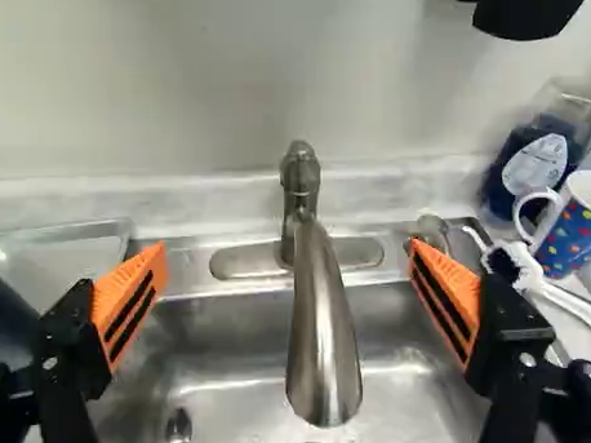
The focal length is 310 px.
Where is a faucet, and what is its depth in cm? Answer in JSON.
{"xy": [323, 379], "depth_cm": 19.2}
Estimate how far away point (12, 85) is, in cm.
36.3
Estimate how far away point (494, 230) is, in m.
0.504
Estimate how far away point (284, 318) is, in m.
0.476
